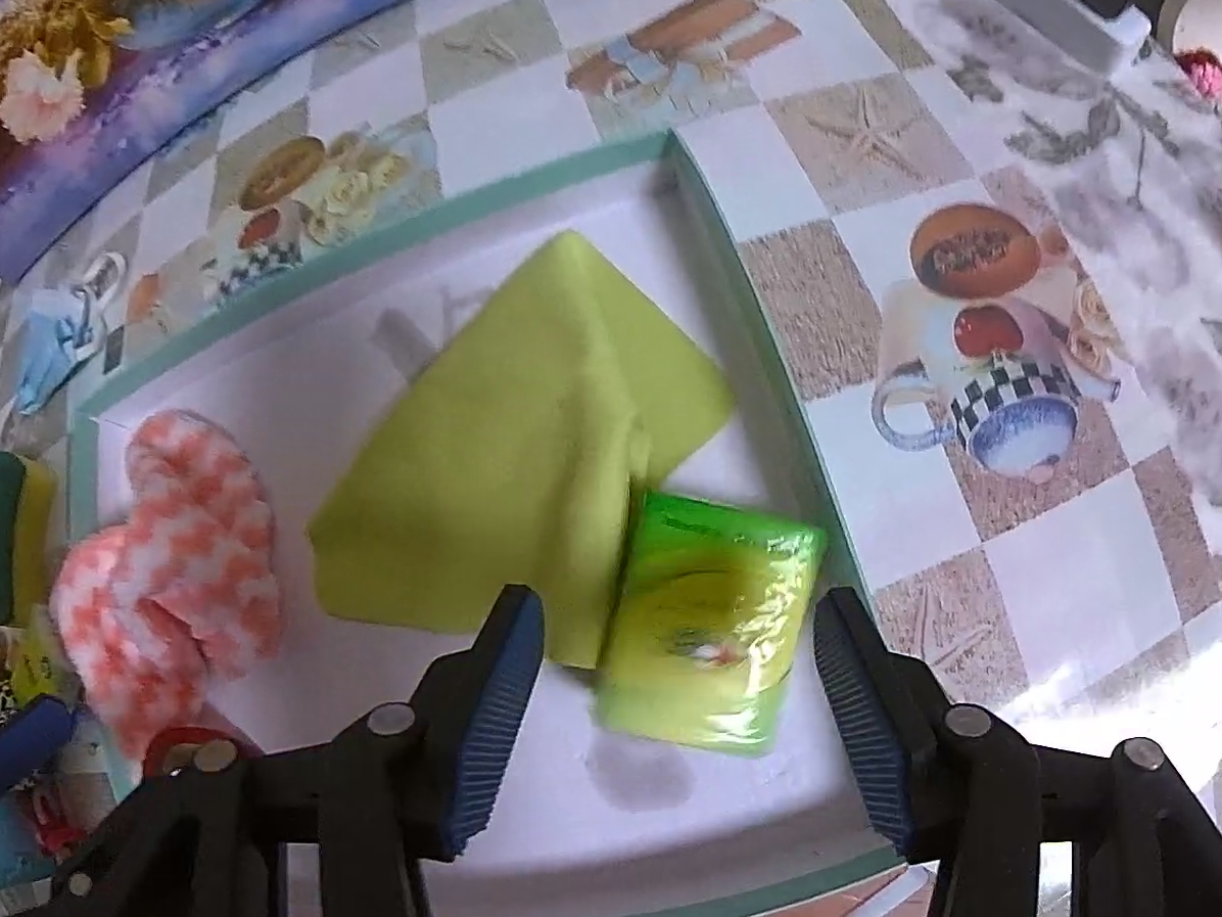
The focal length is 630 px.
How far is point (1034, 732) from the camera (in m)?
0.159
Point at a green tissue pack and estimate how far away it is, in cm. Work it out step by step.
Position in the image: (713, 634)
Edge pixels: (616, 605), (797, 648)
Span in pixels = √((797 - 616)² + (648 - 605)²) = 186 px
True span ≈ 4.7 cm
Distance = focal length · true span / span in pixels = 630 · 4.7 / 186 = 15.9 cm
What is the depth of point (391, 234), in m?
0.195
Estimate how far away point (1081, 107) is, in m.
0.215
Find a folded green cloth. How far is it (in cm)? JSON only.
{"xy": [519, 450], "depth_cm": 18.0}
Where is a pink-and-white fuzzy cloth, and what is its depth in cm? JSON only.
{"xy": [172, 542], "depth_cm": 14.3}
